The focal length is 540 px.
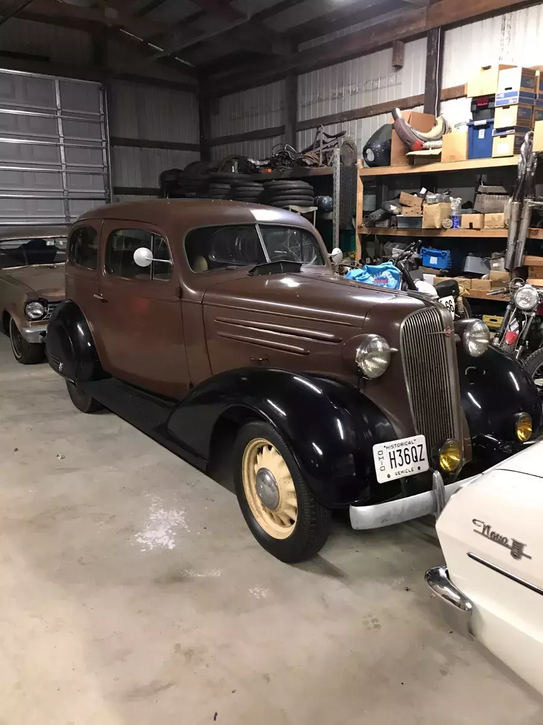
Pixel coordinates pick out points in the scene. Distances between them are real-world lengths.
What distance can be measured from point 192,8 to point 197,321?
28.6 ft

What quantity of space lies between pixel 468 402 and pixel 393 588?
1.05 m

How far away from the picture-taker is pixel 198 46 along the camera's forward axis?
11375 millimetres

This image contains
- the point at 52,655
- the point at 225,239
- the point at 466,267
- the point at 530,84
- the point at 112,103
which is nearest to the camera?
the point at 52,655

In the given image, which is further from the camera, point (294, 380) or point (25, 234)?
point (25, 234)

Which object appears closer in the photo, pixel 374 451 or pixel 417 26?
pixel 374 451

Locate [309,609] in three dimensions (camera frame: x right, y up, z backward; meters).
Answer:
(0.16, -1.07, -2.37)

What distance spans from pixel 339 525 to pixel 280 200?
6.00 metres

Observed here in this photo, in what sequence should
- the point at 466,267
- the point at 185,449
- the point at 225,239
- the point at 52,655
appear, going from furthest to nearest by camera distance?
the point at 466,267 > the point at 225,239 > the point at 185,449 > the point at 52,655

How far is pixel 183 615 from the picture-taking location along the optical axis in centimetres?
235

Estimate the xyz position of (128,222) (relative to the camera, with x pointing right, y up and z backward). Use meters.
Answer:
(-1.05, 1.03, -4.01)

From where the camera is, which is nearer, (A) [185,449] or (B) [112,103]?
(A) [185,449]

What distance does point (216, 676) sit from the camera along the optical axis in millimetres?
2027

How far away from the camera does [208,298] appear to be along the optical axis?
3.36m

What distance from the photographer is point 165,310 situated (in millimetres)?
3670

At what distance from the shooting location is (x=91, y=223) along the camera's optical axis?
4.45 m

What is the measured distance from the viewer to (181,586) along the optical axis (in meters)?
2.54

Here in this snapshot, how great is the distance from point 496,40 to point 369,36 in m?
2.21

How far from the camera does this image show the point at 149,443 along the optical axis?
13.8 feet

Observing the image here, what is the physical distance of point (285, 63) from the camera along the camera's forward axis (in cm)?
992

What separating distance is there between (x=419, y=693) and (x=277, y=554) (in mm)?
931

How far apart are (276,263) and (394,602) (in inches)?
83.2

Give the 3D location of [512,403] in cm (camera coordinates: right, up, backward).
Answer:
(129, -22, -292)
